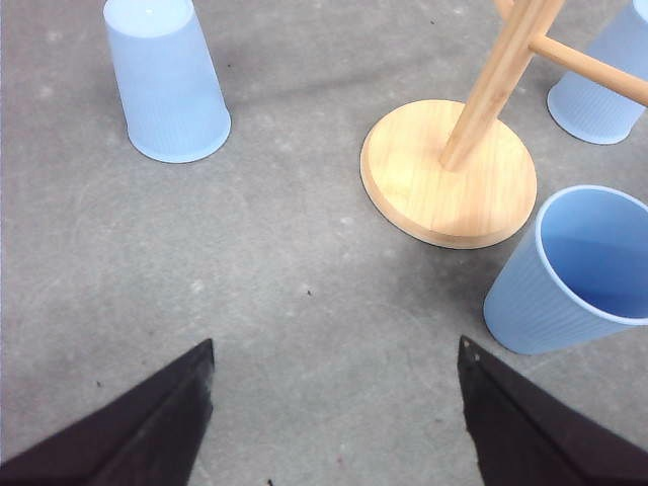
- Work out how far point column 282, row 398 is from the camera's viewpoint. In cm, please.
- 29.9 cm
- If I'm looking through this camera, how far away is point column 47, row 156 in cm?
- 37.1 cm
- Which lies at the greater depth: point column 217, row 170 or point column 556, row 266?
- Point column 217, row 170
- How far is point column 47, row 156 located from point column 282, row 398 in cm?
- 27.1 cm
